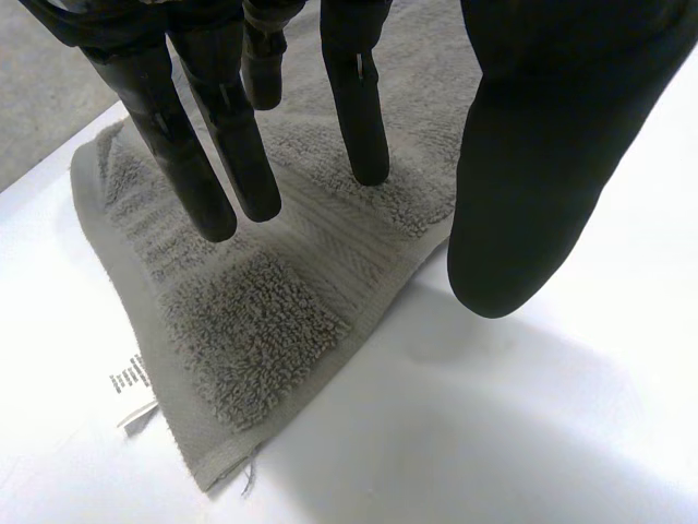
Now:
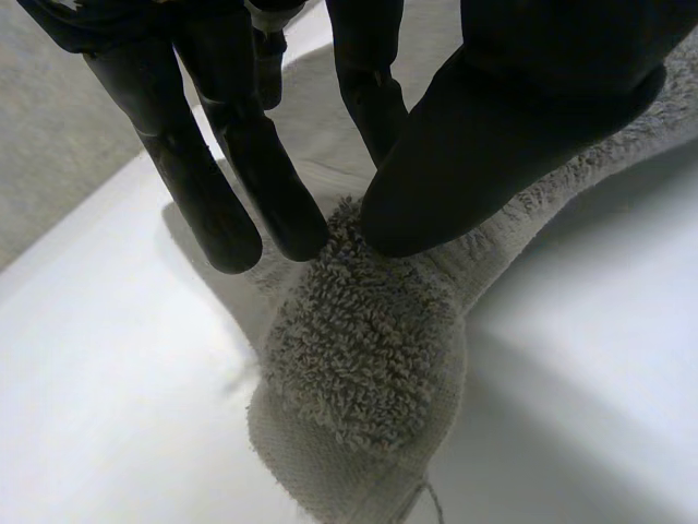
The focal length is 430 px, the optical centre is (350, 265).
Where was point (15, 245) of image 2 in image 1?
out of view
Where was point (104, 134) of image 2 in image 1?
out of view
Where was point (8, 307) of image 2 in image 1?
out of view
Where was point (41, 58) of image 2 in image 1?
out of view
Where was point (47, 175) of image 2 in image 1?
out of view
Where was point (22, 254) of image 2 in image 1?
out of view
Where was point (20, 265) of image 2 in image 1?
out of view
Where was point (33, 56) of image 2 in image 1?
out of view
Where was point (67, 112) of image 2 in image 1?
out of view
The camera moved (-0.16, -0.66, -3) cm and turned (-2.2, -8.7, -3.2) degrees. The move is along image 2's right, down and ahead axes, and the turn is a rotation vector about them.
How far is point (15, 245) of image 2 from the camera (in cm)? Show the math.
In image 1: out of view, so can't triangulate
Estimated depth ≈ 61.3 cm
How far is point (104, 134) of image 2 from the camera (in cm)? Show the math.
In image 1: out of view, so can't triangulate
Estimated depth ≈ 62.8 cm
